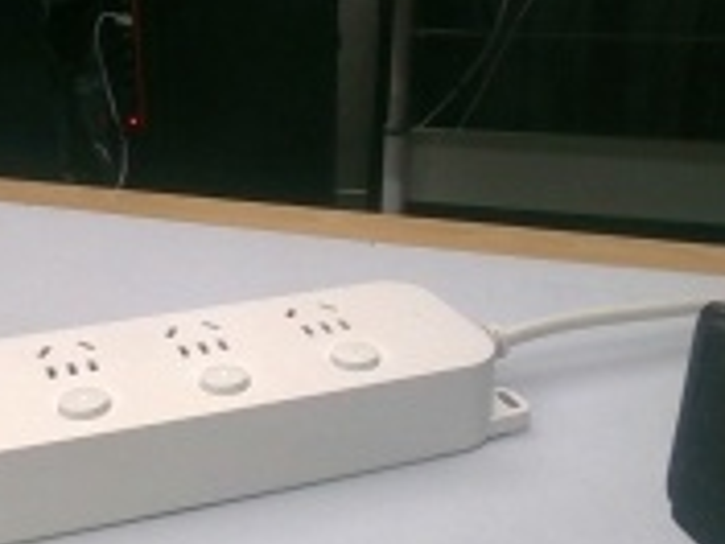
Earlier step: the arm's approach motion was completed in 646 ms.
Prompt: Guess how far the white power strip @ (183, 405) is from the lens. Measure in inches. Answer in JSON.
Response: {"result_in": 9.9}

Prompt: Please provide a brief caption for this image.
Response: White power strip on a pale tabletop

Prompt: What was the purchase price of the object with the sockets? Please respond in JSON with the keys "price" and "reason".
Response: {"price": null, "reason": "The price cannot be determined from the photo."}

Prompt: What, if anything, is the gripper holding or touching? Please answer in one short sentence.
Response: The gripper does not appear to be holding or touching any object.

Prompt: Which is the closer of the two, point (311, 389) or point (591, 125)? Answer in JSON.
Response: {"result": "point (311, 389)"}

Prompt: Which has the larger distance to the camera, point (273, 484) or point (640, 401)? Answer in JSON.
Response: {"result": "point (640, 401)"}

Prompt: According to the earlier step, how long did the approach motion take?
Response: 646 ms

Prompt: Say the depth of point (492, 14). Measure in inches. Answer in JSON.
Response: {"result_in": 80.4}

